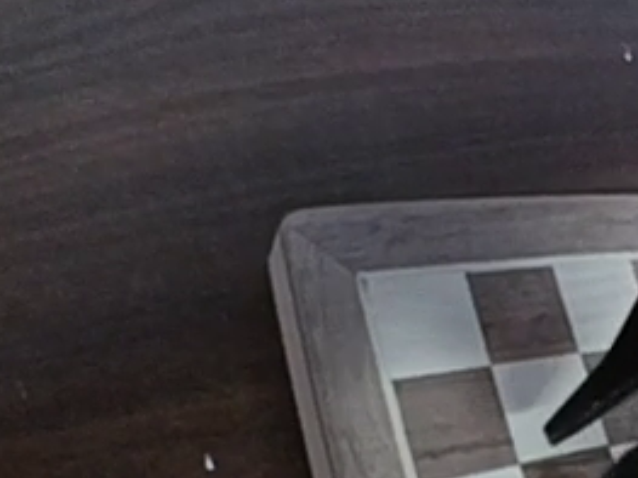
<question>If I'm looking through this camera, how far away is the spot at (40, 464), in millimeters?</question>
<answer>215 millimeters</answer>
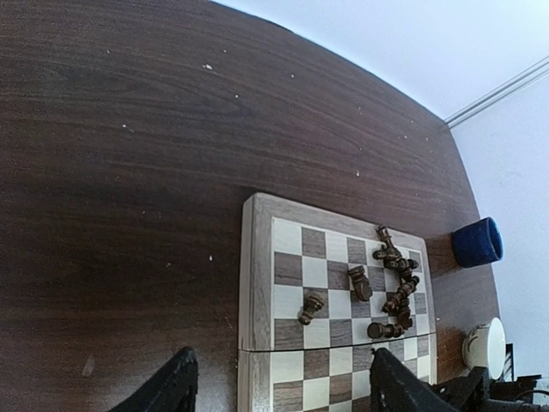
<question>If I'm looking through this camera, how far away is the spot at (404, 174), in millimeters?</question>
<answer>486 millimeters</answer>
